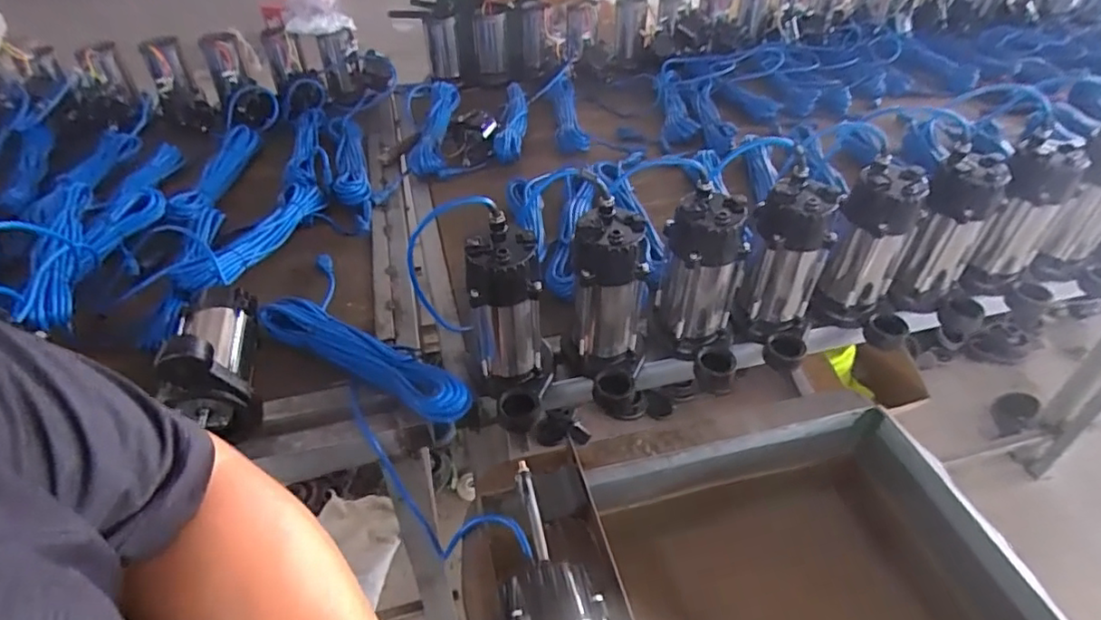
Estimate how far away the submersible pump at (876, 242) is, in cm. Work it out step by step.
Edges: (900, 160), (828, 329)
Real size ≈ 25.8 cm
Apparent size = √((900 - 828)² + (329 - 160)²) = 184 px
Focal length ≈ 590 px
Depth = focal length × real size / apparent size = 590 × 25.8 / 184 = 82.7 cm
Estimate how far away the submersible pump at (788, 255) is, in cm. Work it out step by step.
Edges: (801, 164), (758, 365)
Real size ≈ 28.7 cm
Apparent size = √((801 - 758)² + (365 - 164)²) = 206 px
Depth = focal length × real size / apparent size = 590 × 28.7 / 206 = 82.2 cm
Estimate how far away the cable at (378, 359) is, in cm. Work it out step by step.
Edges: (266, 305), (467, 412)
Real size ≈ 32.2 cm
Apparent size = √((467 - 266)² + (412 - 305)²) = 228 px
Depth = focal length × real size / apparent size = 590 × 32.2 / 228 = 83.3 cm
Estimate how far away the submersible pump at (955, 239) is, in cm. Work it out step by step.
Edges: (970, 144), (903, 310)
Real size ≈ 26.4 cm
Apparent size = √((970 - 903)² + (310 - 144)²) = 179 px
Depth = focal length × real size / apparent size = 590 × 26.4 / 179 = 87.0 cm
